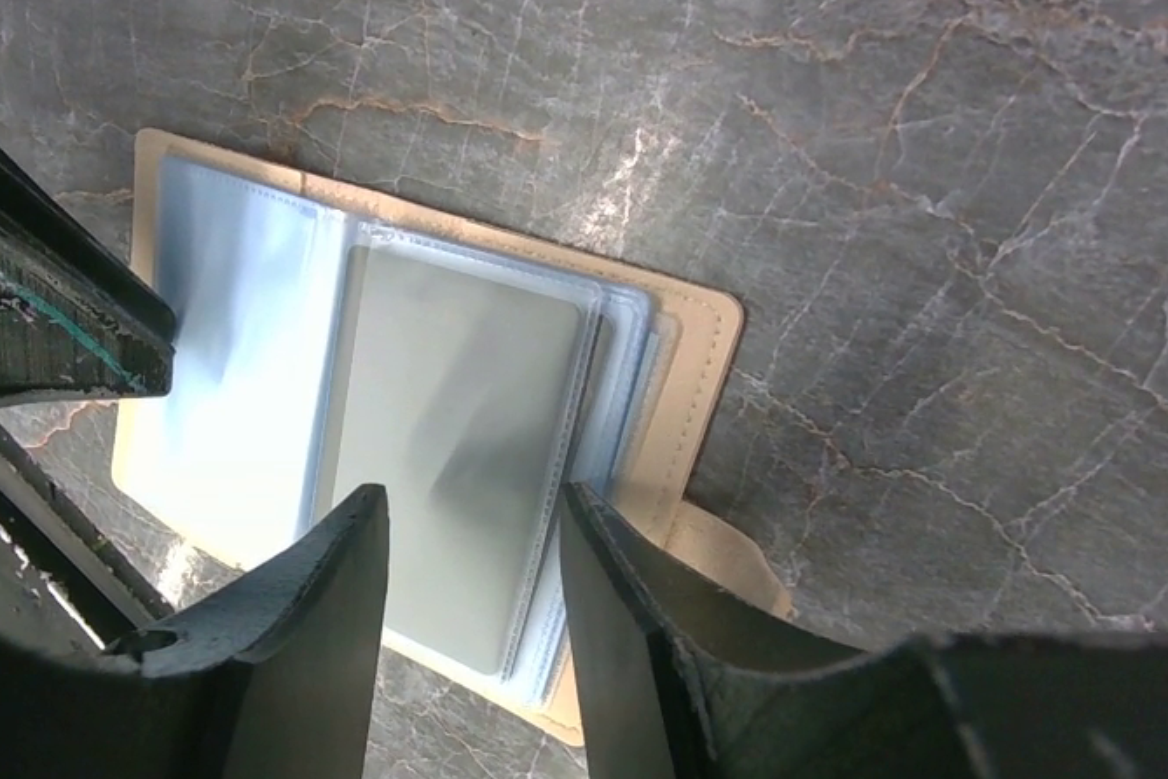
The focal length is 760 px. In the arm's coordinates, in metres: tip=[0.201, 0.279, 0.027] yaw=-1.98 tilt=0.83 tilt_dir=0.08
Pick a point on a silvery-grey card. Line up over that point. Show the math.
Silvery-grey card: pixel (460, 444)
Where the gripper would land: (504, 482)
Gap right in the image ≈ -0.010 m
Gap up in the image ≈ 0.006 m
Image right, in the arm's axes = (cos(yaw), sin(yaw)) = (cos(-1.98), sin(-1.98)) = (-0.398, -0.917)
Image up, in the arm's axes = (-sin(yaw), cos(yaw)) = (0.917, -0.398)
Move = gap right * image right + gap up * image up = -0.010 * (-0.398, -0.917) + 0.006 * (0.917, -0.398) = (0.009, 0.007) m
Target = tip + move = (0.201, 0.279) + (0.009, 0.007) = (0.210, 0.286) m
Distance to move = sqrt(0.009^2 + 0.007^2) = 0.011 m
Lined up before the move (within 0.02 m)? 0.011 < 0.02, so yes
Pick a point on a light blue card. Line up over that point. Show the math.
Light blue card: pixel (241, 392)
Where the gripper would land: (504, 482)
Gap right in the image ≈ -0.075 m
Gap up in the image ≈ 0.013 m
Image right, in the arm's axes = (cos(yaw), sin(yaw)) = (cos(-1.98), sin(-1.98)) = (-0.398, -0.917)
Image up, in the arm's axes = (-sin(yaw), cos(yaw)) = (0.917, -0.398)
Move = gap right * image right + gap up * image up = -0.075 * (-0.398, -0.917) + 0.013 * (0.917, -0.398) = (0.042, 0.064) m
Target = tip + move = (0.201, 0.279) + (0.042, 0.064) = (0.243, 0.343) m
Distance to move = sqrt(0.042^2 + 0.064^2) = 0.077 m
Lined up before the move (within 0.02 m)? 0.077 >= 0.02, so no
